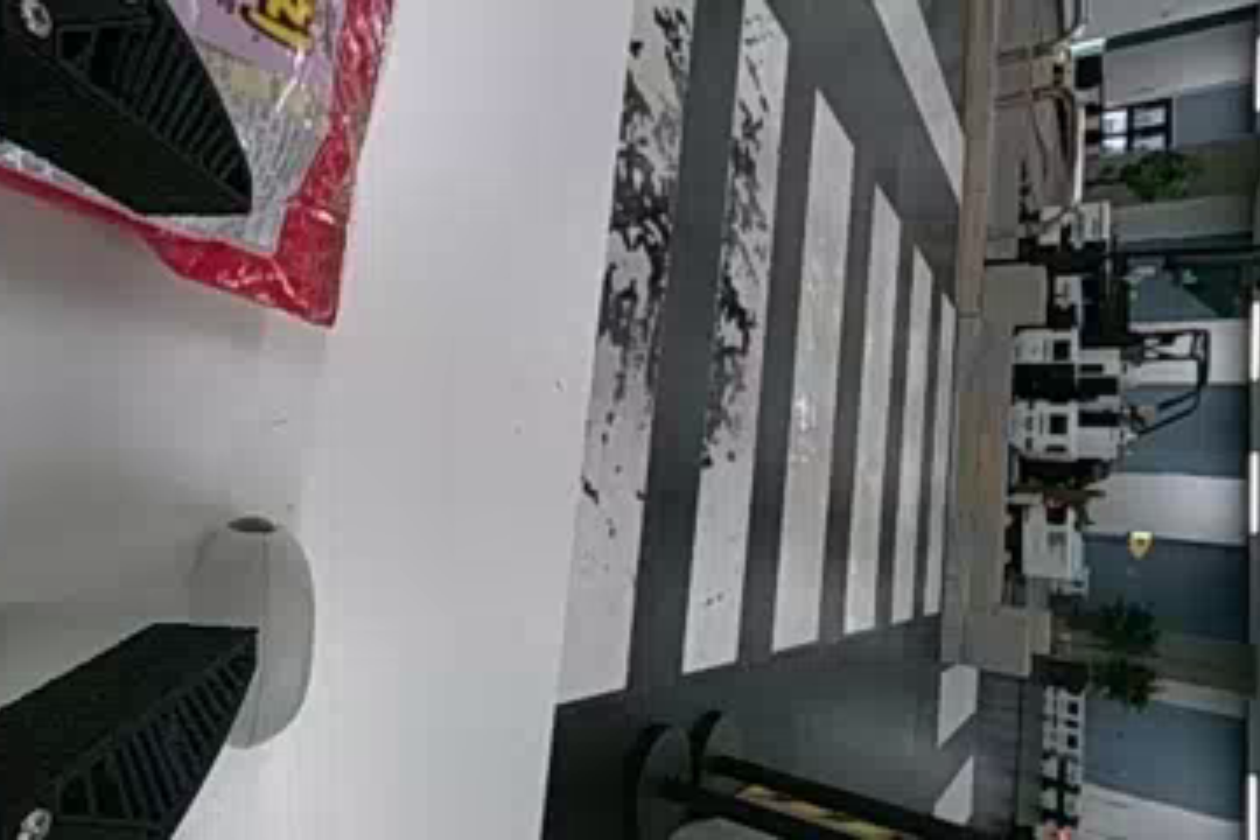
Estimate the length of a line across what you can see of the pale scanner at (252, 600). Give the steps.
Actual span ≈ 7.5 cm
Opposite edges: (252, 516), (252, 747)
Span in the image = 747 − 516 = 231 px
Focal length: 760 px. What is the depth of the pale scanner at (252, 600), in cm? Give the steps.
Depth = focal length × actual span / span in the image = 760 × 7.5 / 231 = 24.7 cm
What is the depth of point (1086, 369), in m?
8.053
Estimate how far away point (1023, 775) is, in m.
10.386
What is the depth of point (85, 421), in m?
0.248
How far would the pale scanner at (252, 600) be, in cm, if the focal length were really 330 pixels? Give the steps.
Depth = focal length × actual span / span in the image = 330 × 7.5 / 231 = 10.7 cm
